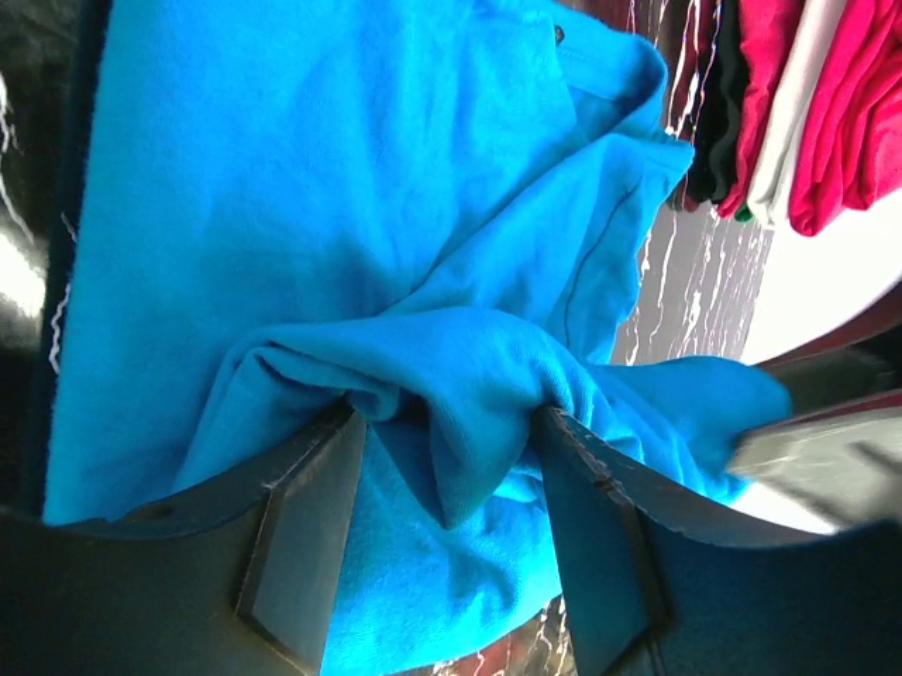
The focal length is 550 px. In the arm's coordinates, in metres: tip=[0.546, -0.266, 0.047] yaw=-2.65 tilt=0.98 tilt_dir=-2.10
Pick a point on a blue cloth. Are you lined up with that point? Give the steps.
Blue cloth: at (386, 204)
Spot straight below the gripper: (446, 414)
Error right in the picture ≈ 0.001 m
Error up in the picture ≈ 0.053 m
Picture right, in the arm's axes = (cos(yaw), sin(yaw)) = (cos(-2.65), sin(-2.65)) = (-0.882, -0.472)
Picture up, in the arm's axes = (-sin(yaw), cos(yaw)) = (0.472, -0.882)
Move = error right × picture right + error up × picture up = 0.001 × (-0.882, -0.472) + 0.053 × (0.472, -0.882) = (0.024, -0.047) m
Target = tip + move = (0.546, -0.266) + (0.024, -0.047) = (0.570, -0.313) m
Length of the move = √(0.024² + (-0.047)²) = 0.053 m
Lined up (within 0.02 m)? 0.053 ≥ 0.02, so no
